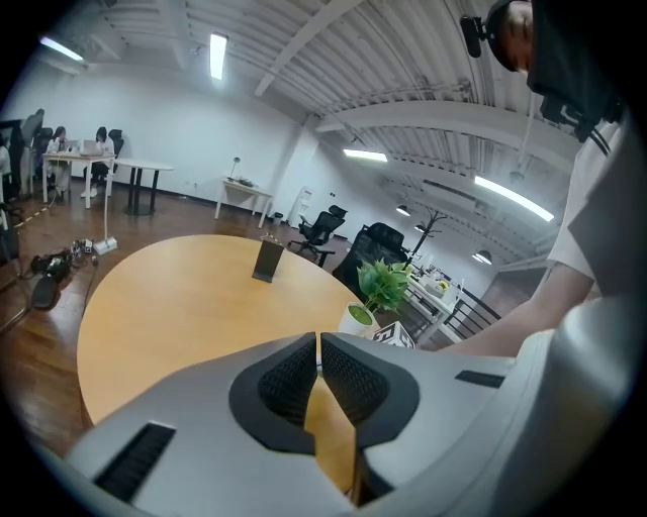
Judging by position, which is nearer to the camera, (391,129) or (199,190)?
(391,129)

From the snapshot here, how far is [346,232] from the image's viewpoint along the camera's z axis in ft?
19.689

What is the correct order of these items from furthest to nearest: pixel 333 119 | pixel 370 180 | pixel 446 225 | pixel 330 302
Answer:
1. pixel 370 180
2. pixel 446 225
3. pixel 333 119
4. pixel 330 302

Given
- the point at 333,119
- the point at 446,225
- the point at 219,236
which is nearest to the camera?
the point at 219,236

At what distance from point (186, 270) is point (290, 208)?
3.953 m

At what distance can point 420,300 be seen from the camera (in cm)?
320.3

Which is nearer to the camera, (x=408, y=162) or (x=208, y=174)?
(x=208, y=174)

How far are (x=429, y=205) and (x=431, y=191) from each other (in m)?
1.038

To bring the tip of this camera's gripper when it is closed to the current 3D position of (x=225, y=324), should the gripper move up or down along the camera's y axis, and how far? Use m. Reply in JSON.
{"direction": "down", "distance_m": 0.138}

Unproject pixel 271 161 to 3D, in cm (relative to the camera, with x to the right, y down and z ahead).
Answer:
(-116.5, -227.1, 332.7)

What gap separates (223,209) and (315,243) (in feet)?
7.667

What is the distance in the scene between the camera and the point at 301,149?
11.043 feet

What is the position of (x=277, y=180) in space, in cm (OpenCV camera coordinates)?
(-107.8, -190.6, 368.1)

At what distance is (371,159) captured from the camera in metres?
4.130

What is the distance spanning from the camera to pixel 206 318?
33.0cm

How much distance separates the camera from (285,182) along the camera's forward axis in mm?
3621

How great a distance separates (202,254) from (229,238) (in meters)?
0.230

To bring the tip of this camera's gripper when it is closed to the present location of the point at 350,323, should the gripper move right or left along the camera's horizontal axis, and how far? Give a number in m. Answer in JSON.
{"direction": "right", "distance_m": 0.093}

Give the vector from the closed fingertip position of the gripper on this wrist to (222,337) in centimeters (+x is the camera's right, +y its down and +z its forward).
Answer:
(-24.4, 15.6, 20.0)

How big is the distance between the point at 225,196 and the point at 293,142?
2.148 m

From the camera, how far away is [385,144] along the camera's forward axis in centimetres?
312.2

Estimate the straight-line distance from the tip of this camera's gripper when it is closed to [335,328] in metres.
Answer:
0.460

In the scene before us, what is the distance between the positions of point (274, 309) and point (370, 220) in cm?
637.1

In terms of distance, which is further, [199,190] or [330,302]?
[199,190]

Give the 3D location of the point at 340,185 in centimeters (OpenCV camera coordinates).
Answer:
(71.4, -227.6, 481.9)

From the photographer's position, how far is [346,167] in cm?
456.0

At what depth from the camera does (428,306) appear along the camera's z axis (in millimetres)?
3040
